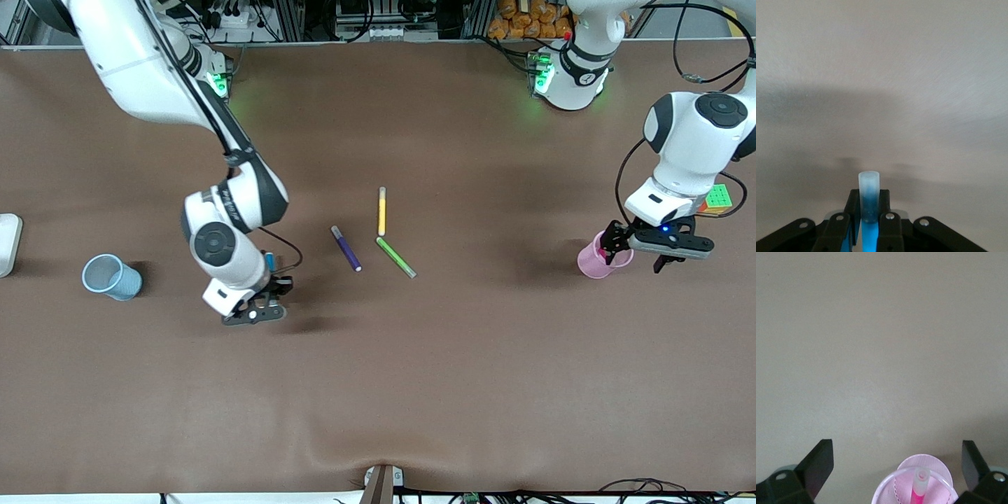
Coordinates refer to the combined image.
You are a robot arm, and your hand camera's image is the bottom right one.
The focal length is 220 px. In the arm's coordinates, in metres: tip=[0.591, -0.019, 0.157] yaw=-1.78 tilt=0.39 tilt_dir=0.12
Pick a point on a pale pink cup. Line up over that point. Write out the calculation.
Pale pink cup: at (883, 490)
Going straight down, the gripper lands at: (919, 443)
Error right in the picture ≈ -0.033 m
Error up in the picture ≈ -0.044 m
Picture right, in the arm's axes = (cos(yaw), sin(yaw)) = (cos(-1.78), sin(-1.78)) = (-0.208, -0.978)
Picture up, in the arm's axes = (-sin(yaw), cos(yaw)) = (0.978, -0.208)
Move = error right · picture right + error up · picture up = -0.033 · (-0.208, -0.978) + (-0.044) · (0.978, -0.208) = (-0.036, 0.041) m
Goal = tip + move = (0.591, -0.019) + (-0.036, 0.041) = (0.555, 0.022) m
Length of the move = √((-0.036)² + 0.041²) = 0.055 m
Already lined up (within 0.02 m)? 0.055 ≥ 0.02, so no
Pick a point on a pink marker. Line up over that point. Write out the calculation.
Pink marker: at (919, 494)
Going straight down, the gripper lands at: (919, 443)
Error right in the picture ≈ 0.006 m
Error up in the picture ≈ -0.047 m
Picture right, in the arm's axes = (cos(yaw), sin(yaw)) = (cos(-1.78), sin(-1.78)) = (-0.208, -0.978)
Picture up, in the arm's axes = (-sin(yaw), cos(yaw)) = (0.978, -0.208)
Move = error right · picture right + error up · picture up = 0.006 · (-0.208, -0.978) + (-0.047) · (0.978, -0.208) = (-0.047, 0.004) m
Goal = tip + move = (0.591, -0.019) + (-0.047, 0.004) = (0.544, -0.015) m
Length of the move = √((-0.047)² + 0.004²) = 0.047 m
Already lined up (within 0.02 m)? 0.047 ≥ 0.02, so no
